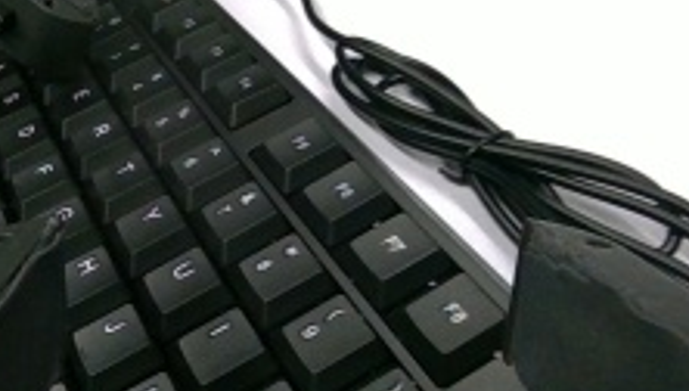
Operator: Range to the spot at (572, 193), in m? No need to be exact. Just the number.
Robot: 0.17
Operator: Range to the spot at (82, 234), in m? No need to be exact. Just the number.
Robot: 0.15
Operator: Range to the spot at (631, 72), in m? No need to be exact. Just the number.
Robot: 0.21
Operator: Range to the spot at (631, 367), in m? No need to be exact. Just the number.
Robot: 0.08
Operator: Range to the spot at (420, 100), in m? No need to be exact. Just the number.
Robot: 0.20
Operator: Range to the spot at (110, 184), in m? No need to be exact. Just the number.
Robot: 0.16
